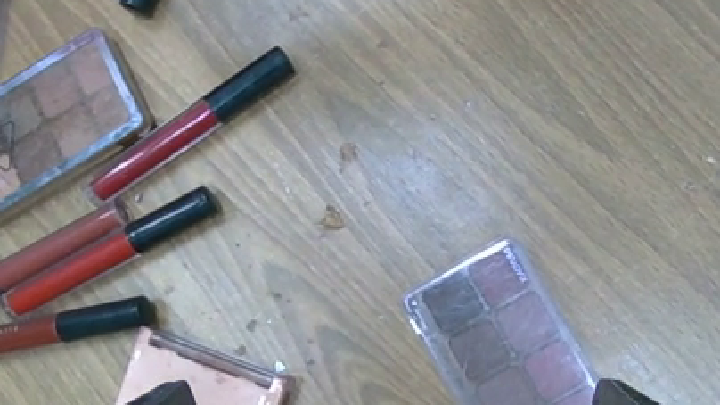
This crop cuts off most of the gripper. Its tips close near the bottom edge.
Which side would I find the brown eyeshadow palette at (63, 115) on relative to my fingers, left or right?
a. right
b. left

b

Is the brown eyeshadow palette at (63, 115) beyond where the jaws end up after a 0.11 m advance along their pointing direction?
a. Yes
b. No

a

